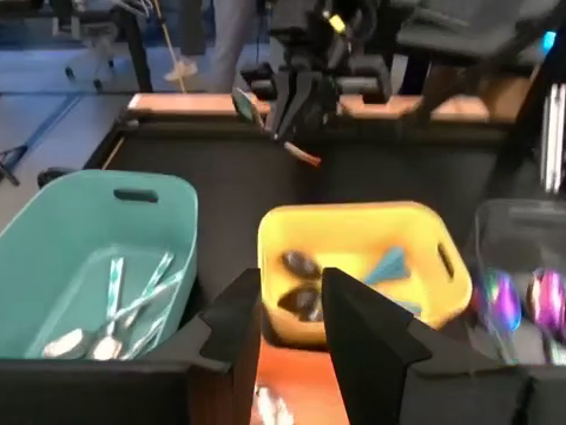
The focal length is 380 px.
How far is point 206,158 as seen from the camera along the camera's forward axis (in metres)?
0.66

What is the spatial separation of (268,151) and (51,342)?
44.2 cm

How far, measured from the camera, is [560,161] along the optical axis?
62.4 centimetres

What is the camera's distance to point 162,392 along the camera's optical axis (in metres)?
0.03

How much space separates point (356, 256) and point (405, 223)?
73 mm

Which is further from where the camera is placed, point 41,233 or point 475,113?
point 475,113

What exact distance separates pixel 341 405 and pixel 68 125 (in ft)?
8.53

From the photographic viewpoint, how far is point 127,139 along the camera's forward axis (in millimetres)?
709

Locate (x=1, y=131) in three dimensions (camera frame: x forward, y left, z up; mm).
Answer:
(2334, 1829, 527)

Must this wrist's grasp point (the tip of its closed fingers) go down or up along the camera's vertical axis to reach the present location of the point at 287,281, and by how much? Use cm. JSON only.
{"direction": "down", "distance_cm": 6.5}

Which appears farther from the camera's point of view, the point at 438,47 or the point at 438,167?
the point at 438,47

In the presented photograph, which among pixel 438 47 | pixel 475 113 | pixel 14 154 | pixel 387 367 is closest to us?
pixel 387 367

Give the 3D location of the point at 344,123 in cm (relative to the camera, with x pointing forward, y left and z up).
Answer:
(71.1, -11.2, 16.3)

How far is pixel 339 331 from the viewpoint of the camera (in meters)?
0.09

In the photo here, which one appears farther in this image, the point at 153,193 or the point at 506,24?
the point at 506,24

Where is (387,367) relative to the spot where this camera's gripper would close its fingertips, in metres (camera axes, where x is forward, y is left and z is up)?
(-0.043, -0.016, -0.006)

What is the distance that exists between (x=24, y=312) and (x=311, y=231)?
1.115ft

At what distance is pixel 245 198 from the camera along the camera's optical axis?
58.9 centimetres

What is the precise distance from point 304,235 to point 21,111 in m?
2.85

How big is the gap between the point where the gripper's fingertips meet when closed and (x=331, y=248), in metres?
0.39

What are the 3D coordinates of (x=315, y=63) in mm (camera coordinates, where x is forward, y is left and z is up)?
(425, -35, 165)

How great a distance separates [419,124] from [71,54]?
133.86 inches

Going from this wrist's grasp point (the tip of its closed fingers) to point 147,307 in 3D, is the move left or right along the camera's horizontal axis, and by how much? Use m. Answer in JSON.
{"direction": "left", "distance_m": 0.162}

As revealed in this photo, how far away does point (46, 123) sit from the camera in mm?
2407

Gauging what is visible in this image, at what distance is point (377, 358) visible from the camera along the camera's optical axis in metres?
0.07

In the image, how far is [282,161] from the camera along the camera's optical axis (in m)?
0.66

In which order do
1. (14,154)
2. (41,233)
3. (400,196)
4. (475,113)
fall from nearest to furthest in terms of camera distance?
1. (41,233)
2. (400,196)
3. (475,113)
4. (14,154)
